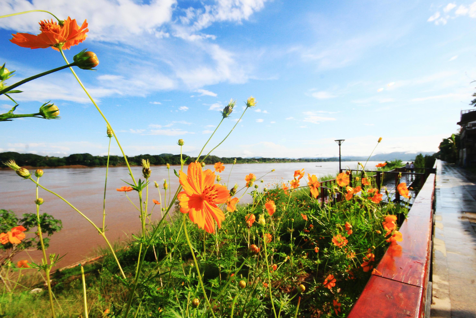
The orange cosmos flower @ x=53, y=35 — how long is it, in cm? Roughly 5.0 cm at its longest.
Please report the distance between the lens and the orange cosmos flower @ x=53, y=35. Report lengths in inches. Estimated at 5.8 in.
